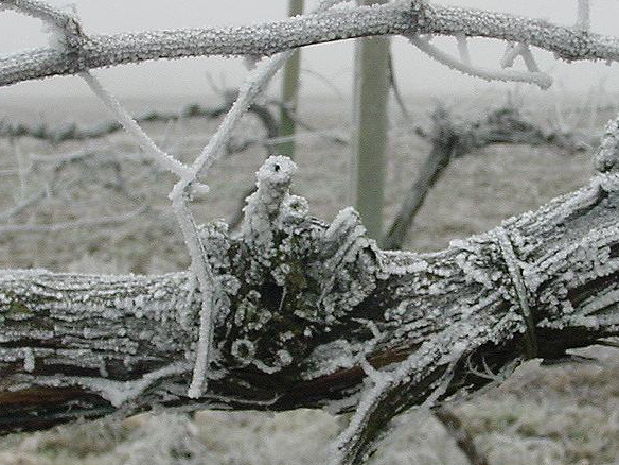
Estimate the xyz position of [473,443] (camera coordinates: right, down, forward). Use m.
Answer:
(0.47, 0.60, 2.93)

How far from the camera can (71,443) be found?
3.42m

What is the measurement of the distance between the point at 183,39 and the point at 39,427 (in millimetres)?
415

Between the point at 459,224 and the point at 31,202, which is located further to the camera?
the point at 459,224

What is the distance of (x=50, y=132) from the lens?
134 inches

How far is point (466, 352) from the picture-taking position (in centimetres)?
89

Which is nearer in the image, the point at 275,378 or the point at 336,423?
the point at 275,378

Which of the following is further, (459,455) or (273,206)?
(459,455)

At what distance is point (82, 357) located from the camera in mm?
921

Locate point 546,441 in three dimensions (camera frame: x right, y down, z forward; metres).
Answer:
(0.74, 0.65, 3.20)

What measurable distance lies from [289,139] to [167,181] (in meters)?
2.98

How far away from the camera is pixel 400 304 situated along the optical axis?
2.98ft

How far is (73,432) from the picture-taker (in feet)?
11.4

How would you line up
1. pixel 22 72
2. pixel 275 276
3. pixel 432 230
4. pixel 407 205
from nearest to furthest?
pixel 22 72 → pixel 275 276 → pixel 407 205 → pixel 432 230

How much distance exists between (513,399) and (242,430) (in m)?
0.96

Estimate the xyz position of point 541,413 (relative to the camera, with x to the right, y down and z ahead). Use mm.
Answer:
(768, 599, 3418)

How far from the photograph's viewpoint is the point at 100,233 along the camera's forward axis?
5.37 metres

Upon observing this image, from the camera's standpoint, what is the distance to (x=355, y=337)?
909 mm

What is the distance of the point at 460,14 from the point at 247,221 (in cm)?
25

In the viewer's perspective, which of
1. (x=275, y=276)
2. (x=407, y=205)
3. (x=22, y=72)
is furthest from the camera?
(x=407, y=205)

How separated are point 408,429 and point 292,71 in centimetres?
235

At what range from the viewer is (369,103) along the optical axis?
2.69m

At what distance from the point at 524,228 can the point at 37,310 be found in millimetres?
444
